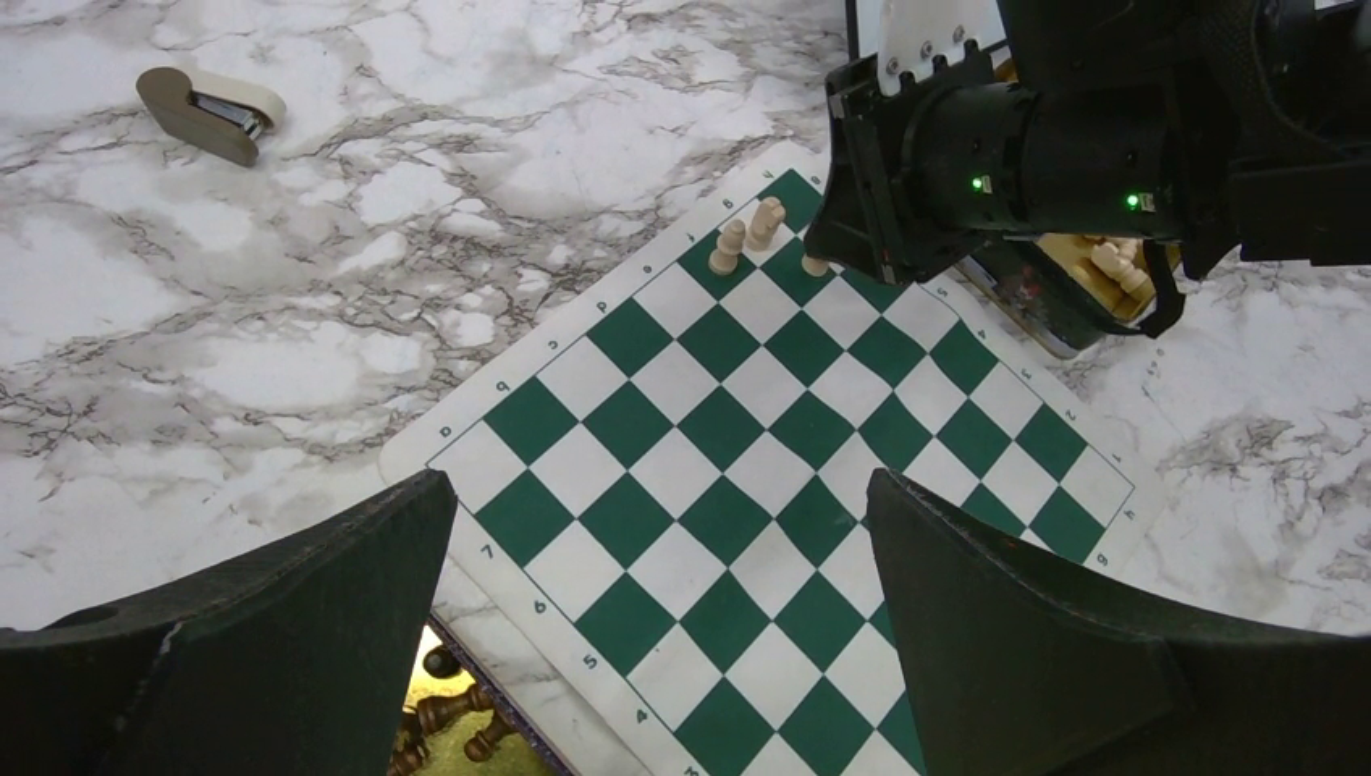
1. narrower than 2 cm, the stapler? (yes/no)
no
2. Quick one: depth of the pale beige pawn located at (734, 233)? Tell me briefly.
40.2 cm or so.
